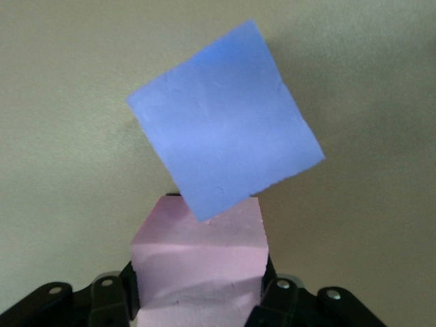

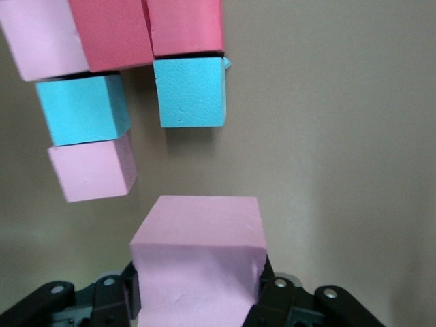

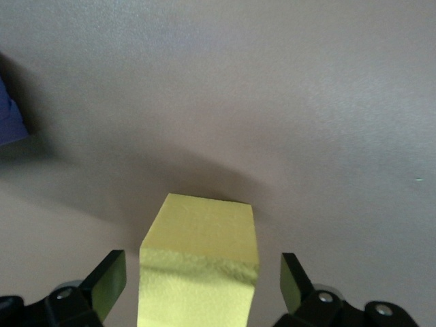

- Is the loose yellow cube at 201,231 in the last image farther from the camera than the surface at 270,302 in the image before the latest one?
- Yep.
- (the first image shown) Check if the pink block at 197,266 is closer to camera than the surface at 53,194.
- Yep.
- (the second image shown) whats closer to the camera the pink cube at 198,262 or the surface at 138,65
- The pink cube at 198,262.
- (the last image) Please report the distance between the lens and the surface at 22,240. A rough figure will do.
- 21 cm.
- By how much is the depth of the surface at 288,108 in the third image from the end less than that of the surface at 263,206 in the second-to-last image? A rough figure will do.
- 23 cm.
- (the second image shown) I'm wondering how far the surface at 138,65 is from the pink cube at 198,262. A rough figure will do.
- 19 cm.
